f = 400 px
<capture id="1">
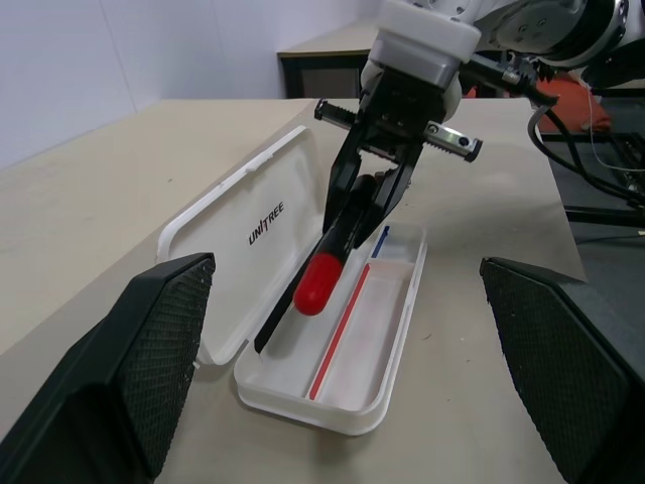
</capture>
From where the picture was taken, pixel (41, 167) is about 636 millimetres away.
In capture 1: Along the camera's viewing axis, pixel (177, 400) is 77 millimetres out.
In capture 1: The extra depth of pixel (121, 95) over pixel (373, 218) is 516 millimetres.
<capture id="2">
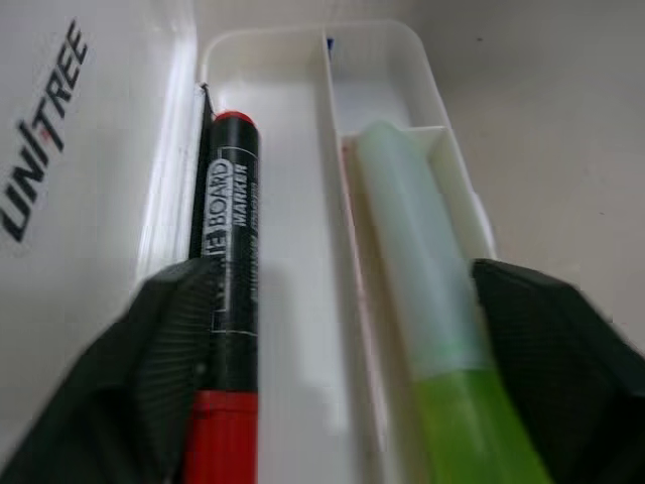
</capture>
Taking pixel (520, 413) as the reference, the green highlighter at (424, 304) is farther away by 22 millimetres.
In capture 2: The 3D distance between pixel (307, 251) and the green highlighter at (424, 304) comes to 48 millimetres.
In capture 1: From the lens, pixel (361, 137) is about 255 millimetres away.
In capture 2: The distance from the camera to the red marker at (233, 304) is 104 millimetres.
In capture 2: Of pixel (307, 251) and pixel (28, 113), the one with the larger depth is pixel (307, 251).
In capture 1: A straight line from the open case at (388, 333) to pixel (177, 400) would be 198 millimetres long.
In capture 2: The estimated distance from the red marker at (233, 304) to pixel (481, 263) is 64 millimetres.
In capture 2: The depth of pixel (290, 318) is 125 millimetres.
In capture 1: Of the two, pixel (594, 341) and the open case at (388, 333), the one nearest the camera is pixel (594, 341).
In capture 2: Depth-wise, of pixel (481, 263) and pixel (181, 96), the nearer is pixel (481, 263).
